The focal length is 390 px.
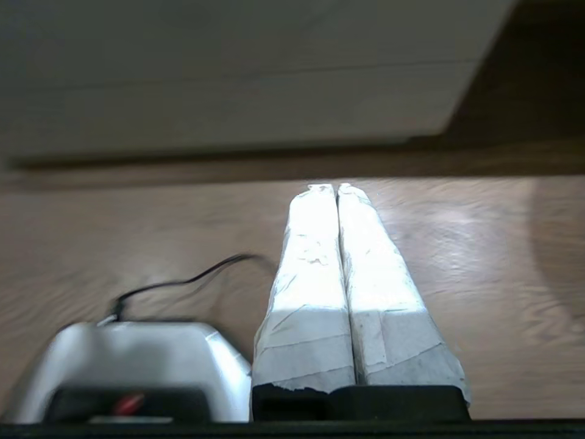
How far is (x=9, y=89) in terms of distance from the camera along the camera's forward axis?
0.62 metres

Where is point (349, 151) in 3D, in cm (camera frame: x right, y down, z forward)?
(13.0, -15.3, 88.5)

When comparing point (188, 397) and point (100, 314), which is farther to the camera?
point (100, 314)

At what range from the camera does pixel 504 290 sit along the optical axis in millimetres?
776

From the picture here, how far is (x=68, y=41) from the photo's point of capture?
511mm

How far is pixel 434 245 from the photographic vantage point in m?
0.81

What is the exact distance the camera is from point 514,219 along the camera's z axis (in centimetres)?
80.7

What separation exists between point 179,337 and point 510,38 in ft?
3.17

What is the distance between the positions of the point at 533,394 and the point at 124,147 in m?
0.97

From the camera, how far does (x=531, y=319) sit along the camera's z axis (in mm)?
758

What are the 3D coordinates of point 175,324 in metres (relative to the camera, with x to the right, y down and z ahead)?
(-0.180, 0.162, 0.607)

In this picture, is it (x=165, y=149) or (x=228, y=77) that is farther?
(x=165, y=149)

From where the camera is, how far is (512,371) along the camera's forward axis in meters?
0.74

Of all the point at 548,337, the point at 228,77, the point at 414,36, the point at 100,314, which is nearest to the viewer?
the point at 414,36

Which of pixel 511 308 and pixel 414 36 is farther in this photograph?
pixel 511 308

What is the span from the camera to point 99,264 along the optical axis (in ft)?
2.97

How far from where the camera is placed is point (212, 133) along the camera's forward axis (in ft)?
2.59

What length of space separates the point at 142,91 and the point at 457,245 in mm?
662

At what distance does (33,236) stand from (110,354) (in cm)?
50.5

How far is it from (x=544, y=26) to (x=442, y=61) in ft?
1.87

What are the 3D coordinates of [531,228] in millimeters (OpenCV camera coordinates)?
(497, 20, 798)

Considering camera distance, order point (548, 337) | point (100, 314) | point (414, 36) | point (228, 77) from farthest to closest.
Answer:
point (100, 314)
point (548, 337)
point (228, 77)
point (414, 36)

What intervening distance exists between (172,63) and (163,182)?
1.379ft
